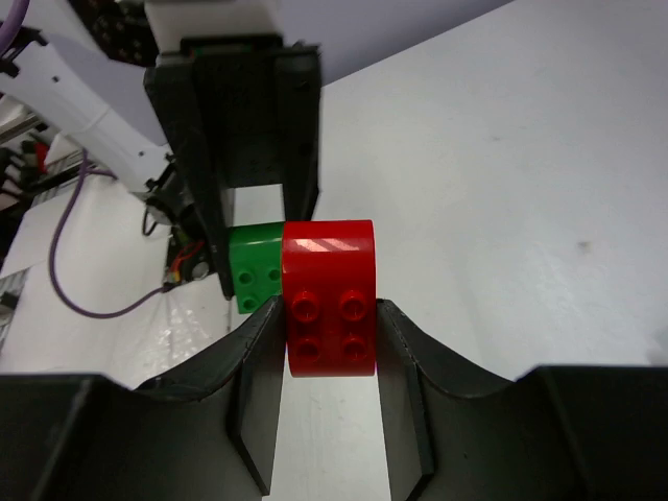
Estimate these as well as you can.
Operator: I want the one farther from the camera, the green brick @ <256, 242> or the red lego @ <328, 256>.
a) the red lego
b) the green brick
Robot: b) the green brick
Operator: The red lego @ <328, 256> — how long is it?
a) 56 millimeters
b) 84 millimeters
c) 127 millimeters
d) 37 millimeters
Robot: a) 56 millimeters
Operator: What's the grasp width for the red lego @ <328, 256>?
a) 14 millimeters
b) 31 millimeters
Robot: b) 31 millimeters
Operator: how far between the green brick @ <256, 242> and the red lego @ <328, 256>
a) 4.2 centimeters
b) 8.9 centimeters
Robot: b) 8.9 centimeters
